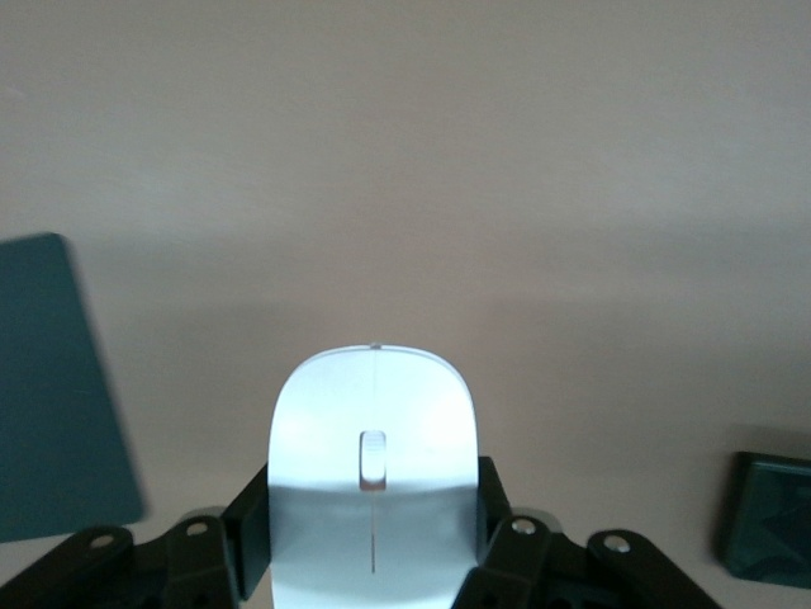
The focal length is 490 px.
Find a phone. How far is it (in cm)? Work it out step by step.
Location: (767, 520)
Endpoints: (760, 581), (777, 455)
Apparent size = √((777 - 760)² + (581 - 455)²) = 127 px
Actual size ≈ 8.7 cm
Depth = focal length × actual size / apparent size = 490 × 8.7 / 127 = 33.6 cm
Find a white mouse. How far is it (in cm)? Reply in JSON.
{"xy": [375, 472], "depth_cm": 12.6}
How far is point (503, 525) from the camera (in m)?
0.115
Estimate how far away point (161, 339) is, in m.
0.321
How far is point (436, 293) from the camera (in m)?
0.310
